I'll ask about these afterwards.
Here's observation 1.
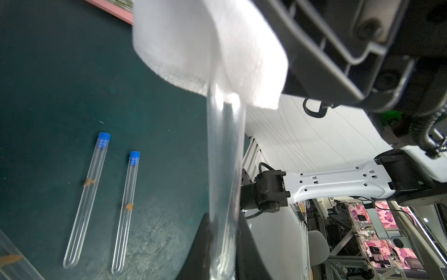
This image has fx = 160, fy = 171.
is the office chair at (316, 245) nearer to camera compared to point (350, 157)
No
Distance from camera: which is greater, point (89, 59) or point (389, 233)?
Point (389, 233)
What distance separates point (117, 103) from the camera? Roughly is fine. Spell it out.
Twenty-nine centimetres
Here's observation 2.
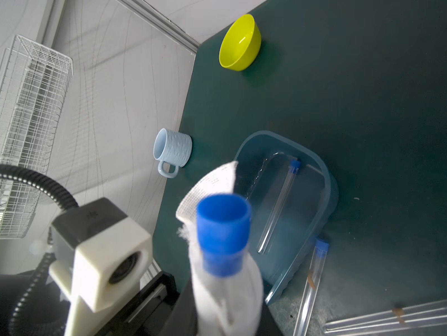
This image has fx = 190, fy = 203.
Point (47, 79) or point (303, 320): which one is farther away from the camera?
Point (47, 79)
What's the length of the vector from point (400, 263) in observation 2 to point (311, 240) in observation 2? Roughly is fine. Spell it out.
Nine centimetres
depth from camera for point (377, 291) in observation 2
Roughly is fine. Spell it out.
Twenty-two centimetres
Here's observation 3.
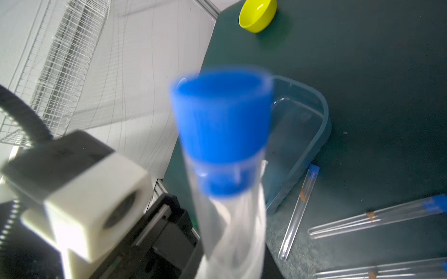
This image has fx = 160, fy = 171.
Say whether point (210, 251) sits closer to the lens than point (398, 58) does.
Yes
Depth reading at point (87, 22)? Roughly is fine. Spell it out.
Forty-six centimetres
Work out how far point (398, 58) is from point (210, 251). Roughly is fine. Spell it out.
Thirty-four centimetres
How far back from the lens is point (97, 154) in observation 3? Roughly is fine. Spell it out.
Eight centimetres
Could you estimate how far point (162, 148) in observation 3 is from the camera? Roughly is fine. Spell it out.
Sixty-nine centimetres
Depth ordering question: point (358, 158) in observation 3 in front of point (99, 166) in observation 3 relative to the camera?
No
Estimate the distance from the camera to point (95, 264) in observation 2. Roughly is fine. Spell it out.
Nine centimetres
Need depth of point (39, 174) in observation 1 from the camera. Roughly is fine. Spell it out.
Eighteen centimetres
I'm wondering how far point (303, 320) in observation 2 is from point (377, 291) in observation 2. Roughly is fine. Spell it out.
Twenty-one centimetres
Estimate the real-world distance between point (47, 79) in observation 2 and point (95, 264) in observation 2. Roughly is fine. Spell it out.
Fifty-nine centimetres
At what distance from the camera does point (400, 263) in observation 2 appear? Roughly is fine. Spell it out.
Twenty-one centimetres
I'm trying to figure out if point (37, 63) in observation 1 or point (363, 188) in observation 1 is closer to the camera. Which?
Point (37, 63) in observation 1
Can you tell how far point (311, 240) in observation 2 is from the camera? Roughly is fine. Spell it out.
Twenty-five centimetres
